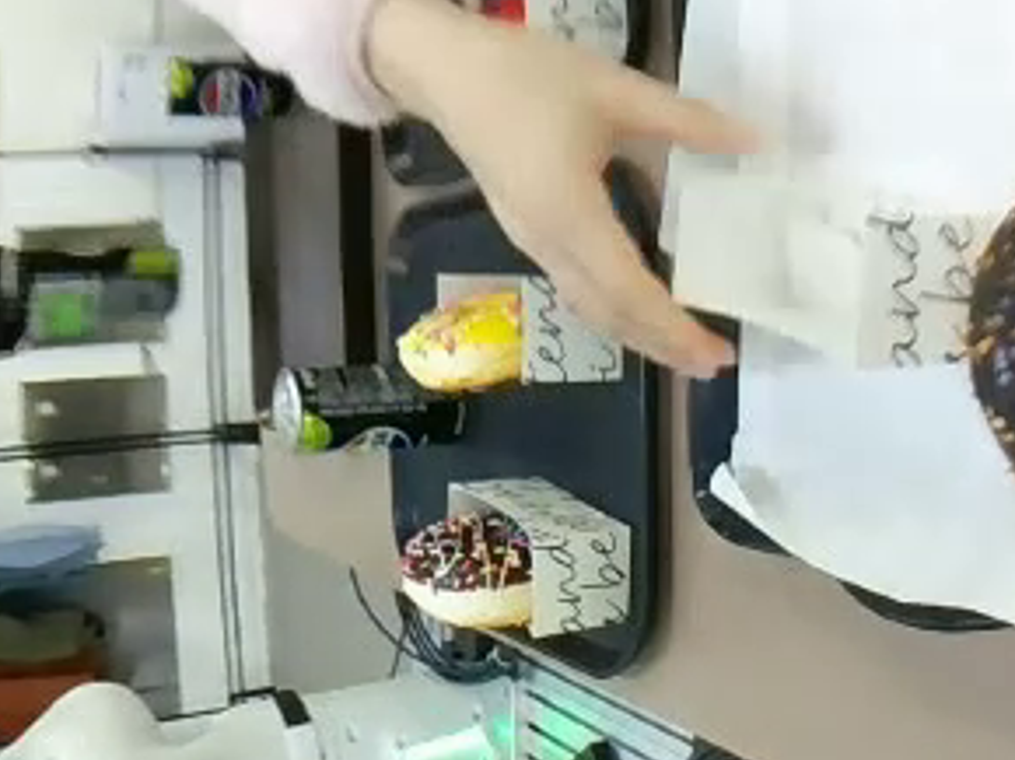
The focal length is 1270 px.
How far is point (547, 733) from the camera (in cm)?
106.5
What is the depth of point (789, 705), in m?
0.535
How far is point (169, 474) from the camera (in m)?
4.504
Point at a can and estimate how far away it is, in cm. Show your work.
Location: (327, 404)
Edge pixels: (270, 410), (463, 402)
Size in the image = sqrt((463 - 270)^2 + (410 - 402)^2) = 193 px
Real size ≈ 12.0 cm
Distance from the camera = focal length * real size / size in the image = 1270 * 12.0 / 193 = 79.0 cm
